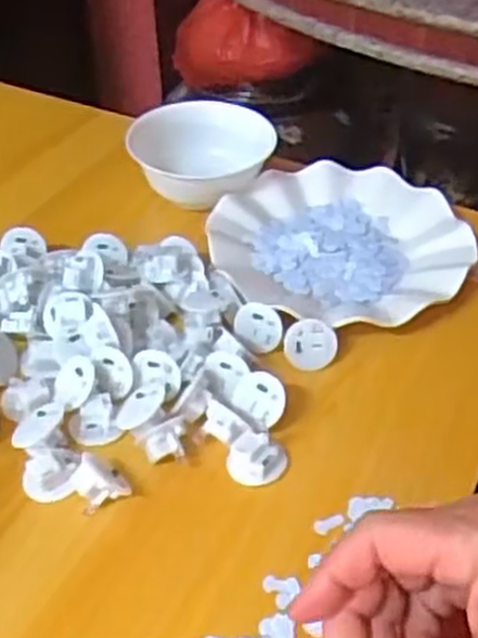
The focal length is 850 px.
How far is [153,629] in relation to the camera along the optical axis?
42.5 centimetres

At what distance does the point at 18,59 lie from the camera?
126.5 centimetres

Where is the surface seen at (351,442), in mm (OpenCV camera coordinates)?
(66, 71, 505)

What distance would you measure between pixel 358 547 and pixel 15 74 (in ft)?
3.747

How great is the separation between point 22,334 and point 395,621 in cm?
30.2

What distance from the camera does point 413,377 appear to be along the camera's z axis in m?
0.544

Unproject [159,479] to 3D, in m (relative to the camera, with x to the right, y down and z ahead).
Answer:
(-0.043, 0.087, 0.488)

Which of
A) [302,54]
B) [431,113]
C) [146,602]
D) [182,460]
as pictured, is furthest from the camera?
[431,113]

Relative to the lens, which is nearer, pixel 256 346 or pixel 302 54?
pixel 256 346

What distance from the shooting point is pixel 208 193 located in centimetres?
65.0

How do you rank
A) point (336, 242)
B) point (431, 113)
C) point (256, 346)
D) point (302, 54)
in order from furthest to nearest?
point (431, 113) → point (302, 54) → point (336, 242) → point (256, 346)

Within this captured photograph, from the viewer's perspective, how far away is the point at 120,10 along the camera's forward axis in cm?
122.6

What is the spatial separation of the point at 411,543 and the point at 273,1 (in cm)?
71.6

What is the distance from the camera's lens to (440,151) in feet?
4.290

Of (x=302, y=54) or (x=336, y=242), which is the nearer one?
(x=336, y=242)

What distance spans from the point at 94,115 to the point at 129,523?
0.450 m

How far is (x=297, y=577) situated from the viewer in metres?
0.438

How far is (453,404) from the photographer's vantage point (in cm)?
52.6

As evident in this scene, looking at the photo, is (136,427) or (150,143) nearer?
(136,427)

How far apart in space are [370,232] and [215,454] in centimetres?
23.0

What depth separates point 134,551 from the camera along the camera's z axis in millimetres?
455

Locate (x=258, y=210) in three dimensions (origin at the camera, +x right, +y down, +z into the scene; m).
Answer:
(0.015, -0.083, 0.649)

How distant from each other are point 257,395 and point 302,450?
0.040 metres
